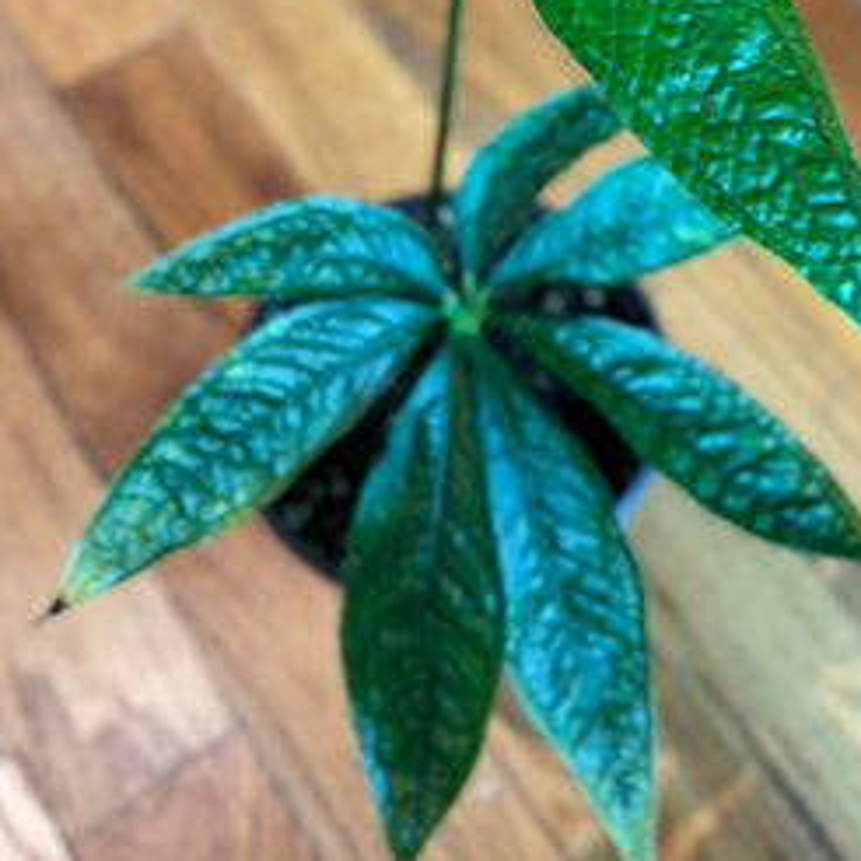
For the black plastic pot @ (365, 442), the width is 4.3 inches.
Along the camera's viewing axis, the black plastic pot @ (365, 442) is 23.6 inches out.
